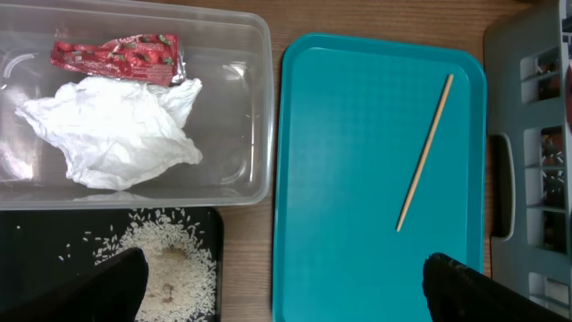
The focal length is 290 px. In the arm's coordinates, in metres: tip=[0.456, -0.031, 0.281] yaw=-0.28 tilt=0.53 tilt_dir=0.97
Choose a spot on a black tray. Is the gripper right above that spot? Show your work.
Black tray: pixel (34, 271)
Going straight down, the gripper lands at: (248, 203)
Error right in the picture ≈ -0.241 m
Error up in the picture ≈ -0.085 m
Picture right, in the arm's axes = (cos(yaw), sin(yaw)) = (cos(-0.28), sin(-0.28)) = (0.961, -0.276)
Picture up, in the arm's axes = (-sin(yaw), cos(yaw)) = (0.276, 0.961)
Move = error right × picture right + error up × picture up = -0.241 × (0.961, -0.276) + (-0.085) × (0.276, 0.961) = (-0.255, -0.015) m
New position = tip + move = (0.456, -0.031) + (-0.255, -0.015) = (0.201, -0.046) m
Distance to move = √((-0.255)² + (-0.015)²) = 0.255 m
Lined up (within 0.02 m)? 0.255 ≥ 0.02, so no
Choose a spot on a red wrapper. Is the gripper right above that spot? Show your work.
Red wrapper: pixel (139, 57)
Going straight down, the gripper lands at: (248, 203)
Error right in the picture ≈ -0.120 m
Error up in the picture ≈ 0.158 m
Picture right, in the arm's axes = (cos(yaw), sin(yaw)) = (cos(-0.28), sin(-0.28)) = (0.961, -0.276)
Picture up, in the arm's axes = (-sin(yaw), cos(yaw)) = (0.276, 0.961)
Move = error right × picture right + error up × picture up = -0.120 × (0.961, -0.276) + 0.158 × (0.276, 0.961) = (-0.072, 0.185) m
New position = tip + move = (0.456, -0.031) + (-0.072, 0.185) = (0.384, 0.154) m
Distance to move = √((-0.072)² + 0.185²) = 0.199 m
Lined up (within 0.02 m)? 0.199 ≥ 0.02, so no
